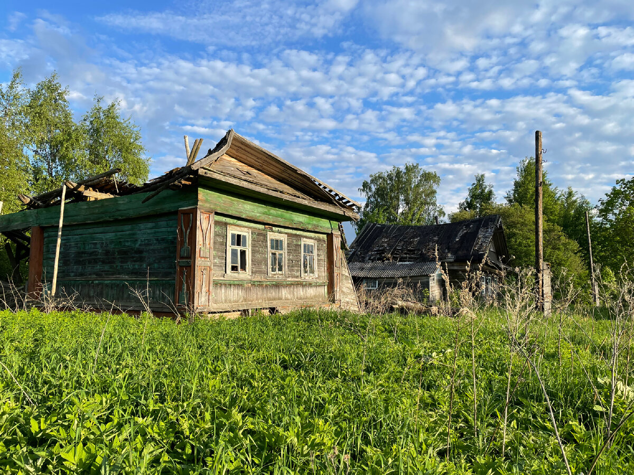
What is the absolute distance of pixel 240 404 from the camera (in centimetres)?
280

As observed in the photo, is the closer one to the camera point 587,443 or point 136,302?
point 587,443

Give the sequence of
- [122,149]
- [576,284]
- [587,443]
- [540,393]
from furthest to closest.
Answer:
1. [122,149]
2. [576,284]
3. [540,393]
4. [587,443]

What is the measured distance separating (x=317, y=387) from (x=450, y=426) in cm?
111

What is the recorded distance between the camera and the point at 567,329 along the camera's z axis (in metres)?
7.02

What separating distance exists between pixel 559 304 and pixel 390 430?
403 centimetres

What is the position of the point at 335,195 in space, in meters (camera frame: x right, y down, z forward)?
(0.59, -1.33, 12.14)

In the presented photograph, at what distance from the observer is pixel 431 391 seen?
11.2 ft

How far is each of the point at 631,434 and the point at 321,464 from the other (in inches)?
93.7

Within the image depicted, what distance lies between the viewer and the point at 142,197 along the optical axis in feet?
30.1

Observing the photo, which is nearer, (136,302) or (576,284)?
(136,302)

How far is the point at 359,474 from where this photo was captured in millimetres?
2188

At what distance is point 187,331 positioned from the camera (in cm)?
560

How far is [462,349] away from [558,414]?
5.95 ft

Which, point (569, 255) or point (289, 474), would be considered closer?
point (289, 474)

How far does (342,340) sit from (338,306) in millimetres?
7266

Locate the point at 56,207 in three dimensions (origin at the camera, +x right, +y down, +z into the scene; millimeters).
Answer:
(-7333, -840, 10820)

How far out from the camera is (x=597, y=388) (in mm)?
3844

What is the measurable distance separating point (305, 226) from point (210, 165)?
3.69m

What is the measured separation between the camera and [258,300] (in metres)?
9.94

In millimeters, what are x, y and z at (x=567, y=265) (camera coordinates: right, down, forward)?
(17190, 1906, 26438)

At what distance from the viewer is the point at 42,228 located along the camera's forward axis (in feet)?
36.8

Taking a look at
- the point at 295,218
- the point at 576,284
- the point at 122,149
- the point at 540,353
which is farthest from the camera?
the point at 122,149
